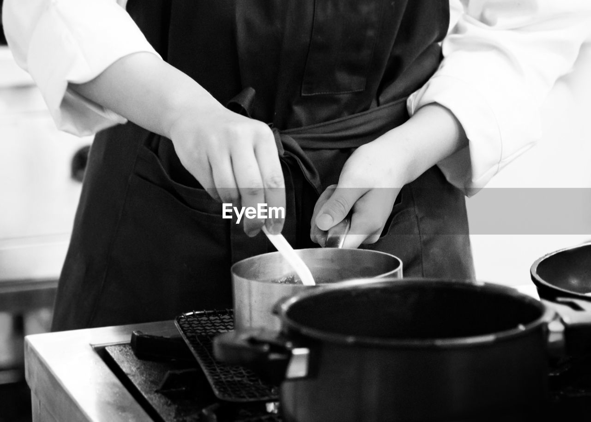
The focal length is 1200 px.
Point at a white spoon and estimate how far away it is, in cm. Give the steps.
Position in the image: (291, 257)
Edge pixels: (263, 225), (314, 284)
Span in pixels = √((314 − 263)² + (284 − 225)²) = 78 px
Real span ≈ 9.3 cm
Depth = focal length × real span / span in pixels = 1200 × 9.3 / 78 = 143.1 cm
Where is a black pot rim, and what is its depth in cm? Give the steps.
Position in the image: (417, 341)
Edge pixels: (280, 318), (554, 316)
Span in pixels = √((554 − 280)² + (318 − 316)²) = 274 px
Real span ≈ 24.6 cm
Depth = focal length × real span / span in pixels = 1200 × 24.6 / 274 = 107.7 cm
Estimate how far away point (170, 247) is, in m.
1.869
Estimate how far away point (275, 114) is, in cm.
190.0
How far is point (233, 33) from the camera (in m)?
1.857
